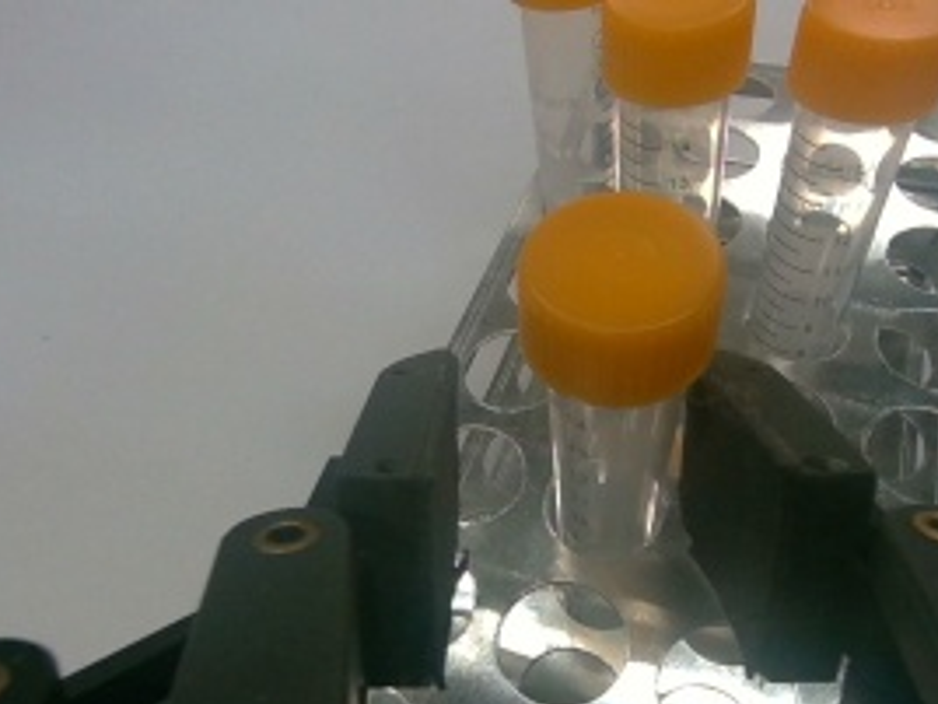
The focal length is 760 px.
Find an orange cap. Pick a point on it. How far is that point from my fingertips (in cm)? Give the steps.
Where the fingertips would meet: at (577, 464), depth: about 11.2 cm
Orange cap: at (680, 43), depth: about 9.8 cm
Ahead = object depth - fingertip depth = 9.8 - 11.2 = -1.4 cm
Right of the fingertips: about 1.2 cm
Down from the fingertips: about -5.5 cm
Distance = sqrt(ahead^2 + right^2 + down^2) = sqrt((-1.4)^2 + 1.2^2 + (-5.5)^2) = 5.8 cm
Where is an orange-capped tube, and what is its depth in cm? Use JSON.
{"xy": [876, 50], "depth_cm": 9.5}
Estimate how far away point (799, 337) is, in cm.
13.6
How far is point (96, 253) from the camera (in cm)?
28.1
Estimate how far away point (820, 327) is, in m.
0.135
